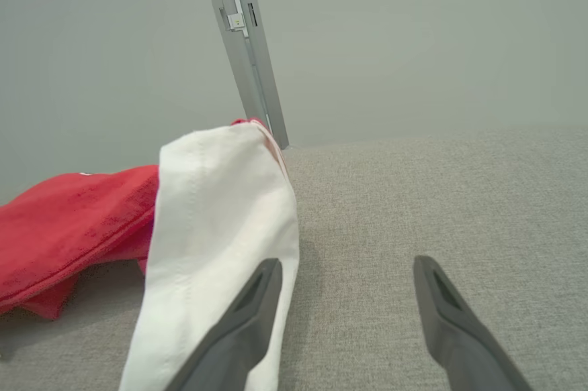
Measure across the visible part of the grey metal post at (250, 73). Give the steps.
True size ≈ 7.4 cm
Endpoints: (233, 78), (272, 68)
Apparent size = sqrt((272 - 233)^2 + (78 - 68)^2) = 40 px
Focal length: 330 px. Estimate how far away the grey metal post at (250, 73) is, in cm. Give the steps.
Distance = focal length * true size / apparent size = 330 * 7.4 / 40 = 61.0 cm
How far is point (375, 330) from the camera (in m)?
0.181
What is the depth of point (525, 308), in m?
0.182
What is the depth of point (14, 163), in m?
0.720
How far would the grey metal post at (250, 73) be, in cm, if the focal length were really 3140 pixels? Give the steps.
Distance = focal length * true size / apparent size = 3140 * 7.4 / 40 = 580.9 cm
